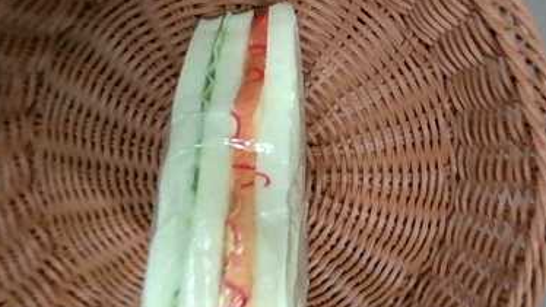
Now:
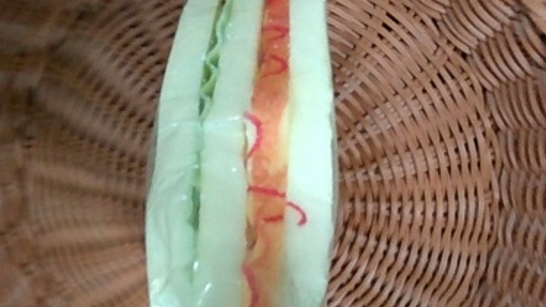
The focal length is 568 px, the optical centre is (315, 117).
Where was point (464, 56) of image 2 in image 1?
[427, 47]
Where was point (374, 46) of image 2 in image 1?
[349, 37]
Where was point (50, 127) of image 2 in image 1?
[58, 106]
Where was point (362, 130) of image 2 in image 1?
[338, 110]
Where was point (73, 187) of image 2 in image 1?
[78, 161]
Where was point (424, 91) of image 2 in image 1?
[392, 77]
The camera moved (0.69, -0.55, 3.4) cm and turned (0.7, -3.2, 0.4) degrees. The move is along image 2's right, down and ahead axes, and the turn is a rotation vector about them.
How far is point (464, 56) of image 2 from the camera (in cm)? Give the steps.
In image 1: (427, 47)
Lens distortion: small
With the camera's turn undone = (427, 47) rotated by (-0.7, 3.2, -0.4) degrees = (460, 52)
Disparity in x = 460 − 464 = -4 px, too small to triangulate
Depth by eye ≈ 24.1 cm
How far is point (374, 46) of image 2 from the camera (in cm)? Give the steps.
In image 1: (349, 37)
Lens distortion: small
With the camera's turn undone = (349, 37) rotated by (-0.7, 3.2, -0.4) degrees = (380, 43)
Disparity in x = 380 − 374 = 6 px, too small to triangulate
Depth by eye ≈ 24.6 cm
